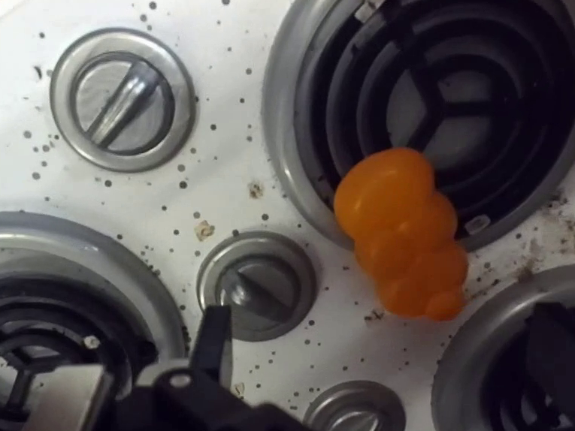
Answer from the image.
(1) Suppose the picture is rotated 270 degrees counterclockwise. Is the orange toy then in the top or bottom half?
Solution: bottom
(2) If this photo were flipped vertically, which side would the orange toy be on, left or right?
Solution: right
